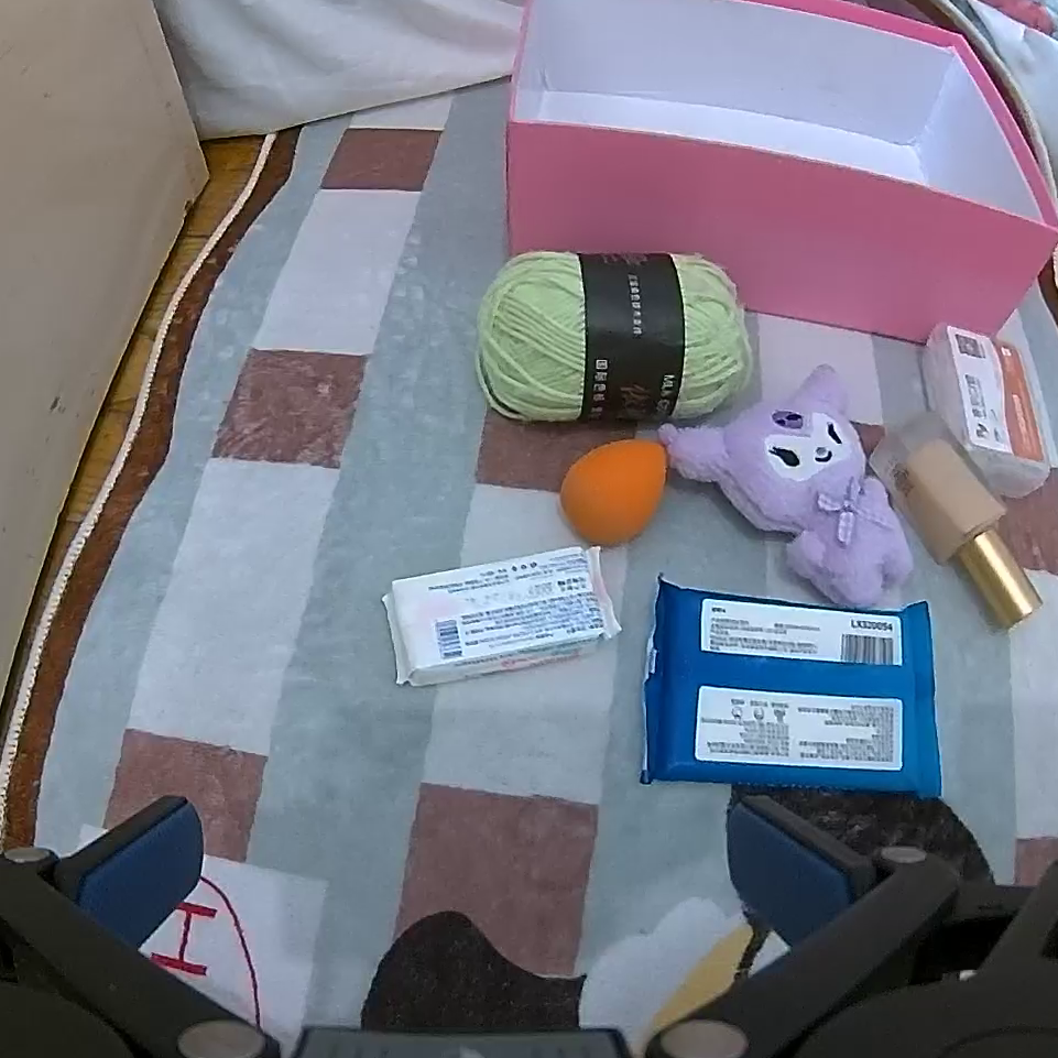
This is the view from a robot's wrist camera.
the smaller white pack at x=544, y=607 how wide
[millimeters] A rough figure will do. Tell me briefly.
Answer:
The smaller white pack at x=544, y=607 has a width of 43mm.
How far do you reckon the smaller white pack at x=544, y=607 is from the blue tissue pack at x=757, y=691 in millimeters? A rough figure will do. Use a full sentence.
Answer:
The Euclidean distance from the smaller white pack at x=544, y=607 to the blue tissue pack at x=757, y=691 measures 91mm.
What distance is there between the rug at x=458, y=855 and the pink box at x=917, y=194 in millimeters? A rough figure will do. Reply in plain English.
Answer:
Straight-line distance, the rug at x=458, y=855 to the pink box at x=917, y=194: 359mm.
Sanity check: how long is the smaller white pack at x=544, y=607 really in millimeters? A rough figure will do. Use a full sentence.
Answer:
The longest side of the smaller white pack at x=544, y=607 is approximately 88mm.
